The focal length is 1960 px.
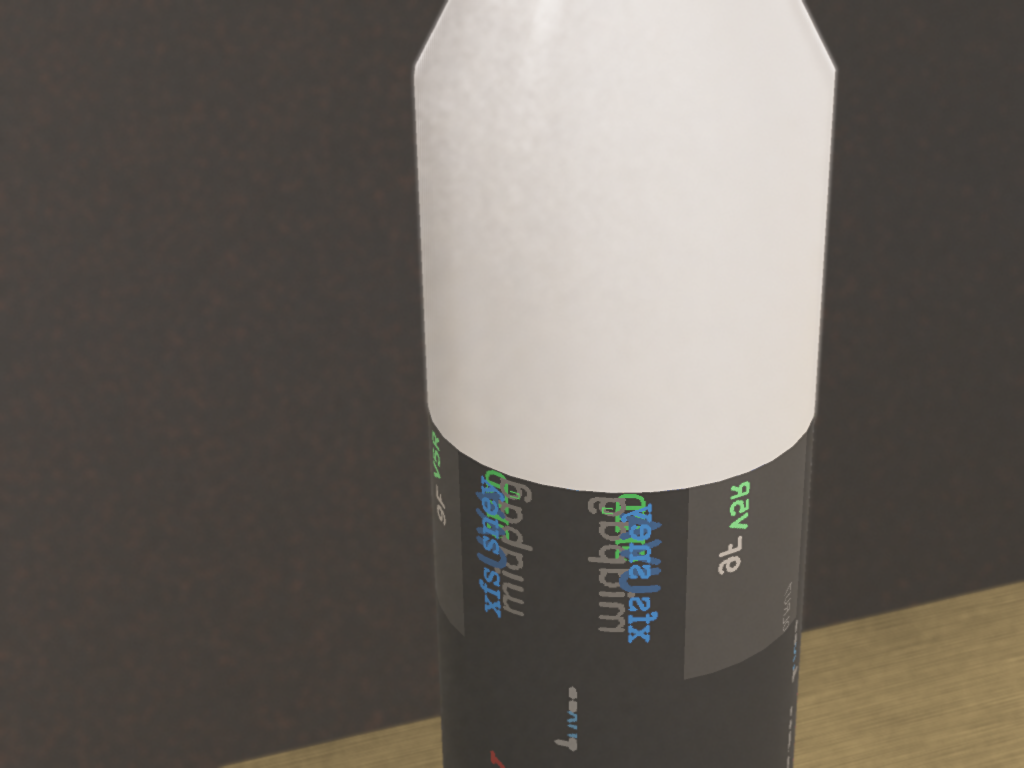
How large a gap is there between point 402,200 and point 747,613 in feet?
1.616

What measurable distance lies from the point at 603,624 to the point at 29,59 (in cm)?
48.1

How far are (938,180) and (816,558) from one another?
0.221 m

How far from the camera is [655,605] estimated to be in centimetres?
42.1

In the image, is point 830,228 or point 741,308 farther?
point 830,228

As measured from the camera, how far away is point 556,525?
16.31 inches

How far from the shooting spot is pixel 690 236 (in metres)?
0.382

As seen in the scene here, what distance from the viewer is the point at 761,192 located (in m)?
0.385

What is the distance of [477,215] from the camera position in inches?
15.44

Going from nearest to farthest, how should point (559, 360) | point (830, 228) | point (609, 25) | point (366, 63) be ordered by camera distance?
point (609, 25) → point (559, 360) → point (366, 63) → point (830, 228)

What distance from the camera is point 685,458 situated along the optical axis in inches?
15.95

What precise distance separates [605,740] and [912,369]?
638 millimetres

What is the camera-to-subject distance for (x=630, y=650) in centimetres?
42.6

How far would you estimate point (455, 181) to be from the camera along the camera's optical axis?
39.4cm

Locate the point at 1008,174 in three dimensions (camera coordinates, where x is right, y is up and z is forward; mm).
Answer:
(255, 108, 1005)

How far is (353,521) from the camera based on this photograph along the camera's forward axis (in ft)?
3.153

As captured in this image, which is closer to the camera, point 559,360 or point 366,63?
point 559,360

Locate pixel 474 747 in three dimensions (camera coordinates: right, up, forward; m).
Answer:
(-0.009, -0.085, 0.459)

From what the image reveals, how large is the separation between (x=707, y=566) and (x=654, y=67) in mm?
111

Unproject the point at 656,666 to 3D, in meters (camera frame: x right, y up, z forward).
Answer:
(0.032, -0.062, 0.428)

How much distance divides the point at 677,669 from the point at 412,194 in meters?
0.496

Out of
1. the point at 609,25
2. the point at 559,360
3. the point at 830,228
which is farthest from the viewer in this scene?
the point at 830,228
